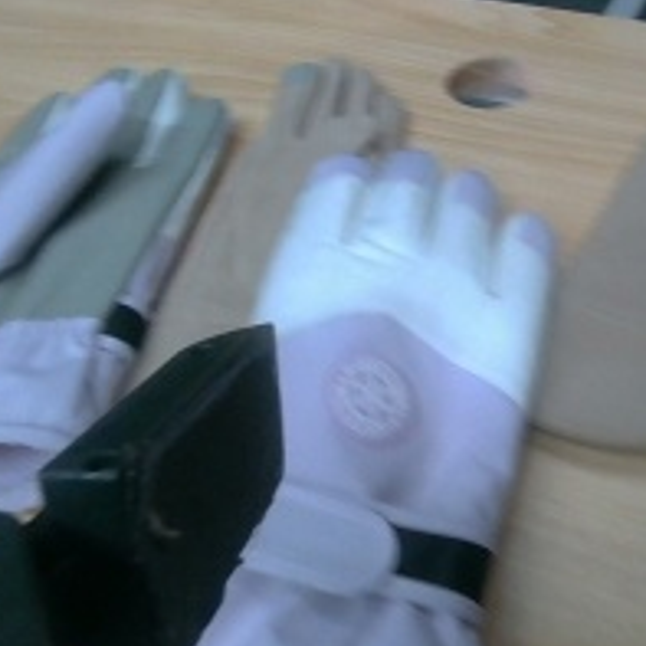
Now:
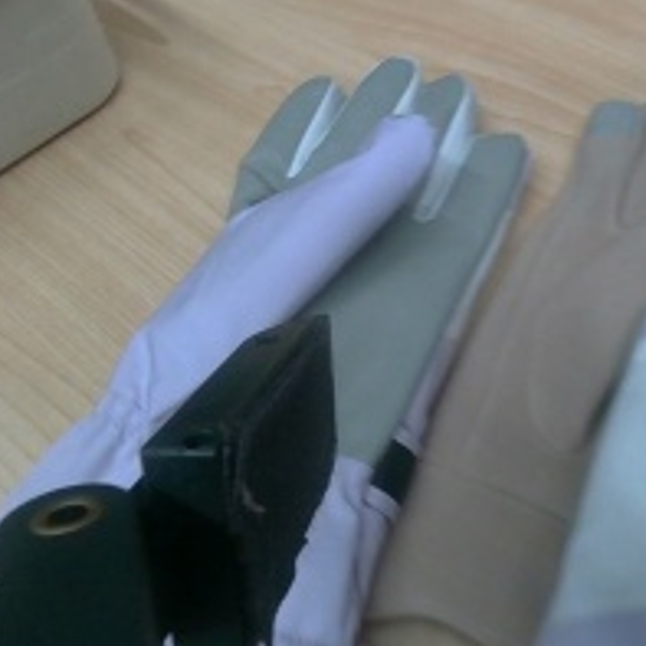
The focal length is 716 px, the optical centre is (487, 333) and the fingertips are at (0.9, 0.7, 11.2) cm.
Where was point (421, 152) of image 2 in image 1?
[115, 108]
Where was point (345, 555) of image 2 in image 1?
[78, 378]
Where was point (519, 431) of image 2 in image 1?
[228, 285]
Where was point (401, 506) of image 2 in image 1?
[137, 352]
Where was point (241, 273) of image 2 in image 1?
out of view
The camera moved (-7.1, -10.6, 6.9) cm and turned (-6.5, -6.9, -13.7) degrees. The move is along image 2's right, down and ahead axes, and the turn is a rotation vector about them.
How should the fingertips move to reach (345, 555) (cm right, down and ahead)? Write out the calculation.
In image 1: (78, 378)
Lens distortion: small
Corrected for the turn = (78, 378) rotated by (6.5, 6.9, 13.7) degrees = (193, 214)
Parallax in y = 214 − 555 = -341 px
Pixels from centre = 214 − 333 = -119 px
Depth = (focal length × move down − pixels from centre × move ahead) / parallax = (716 × (-10.6) − (-119) × 6.9) / (-341) = (-7589.6 − (-821.1)) / (-341) = -6768.5 / (-341) = 19.8 cm
Right of the camera = (x − centre x) × depth / focal length = (345 − 487) × 19.8 / 716 = -3.9 cm
Down from the camera = (y − centre y) × depth / focal length = (555 − 333) × 19.8 / 716 = 6.1 cm
Offset = (right, down, depth) − fingertips = (-3.9, 6.1, 19.8) − (0.9, 0.7, 11.2) = (-4.8, 5.4, 8.6) cm
Would the fingertips close on that exact spot? no
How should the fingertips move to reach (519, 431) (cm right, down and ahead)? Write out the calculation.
In image 1: (228, 285)
Lens distortion: small
Corrected for the turn = (228, 285) rotated by (6.5, 6.9, 13.7) degrees = (345, 157)
Parallax in y = 157 − 431 = -274 px
Pixels from centre = 157 − 333 = -176 px
Depth = (focal length × move down − pixels from centre × move ahead) / parallax = (716 × (-10.6) − (-176) × 6.9) / (-274) = (-7589.6 − (-1214.4)) / (-274) = -6375.2 / (-274) = 23.3 cm
Right of the camera = (x − centre x) × depth / focal length = (519 − 487) × 23.3 / 716 = 1.0 cm
Down from the camera = (y − centre y) × depth / focal length = (431 − 333) × 23.3 / 716 = 3.2 cm
Offset = (right, down, depth) − fingertips = (1.0, 3.2, 23.3) − (0.9, 0.7, 11.2) = (0.1, 2.5, 12.1) cm
Would the fingertips close on that exact spot? no
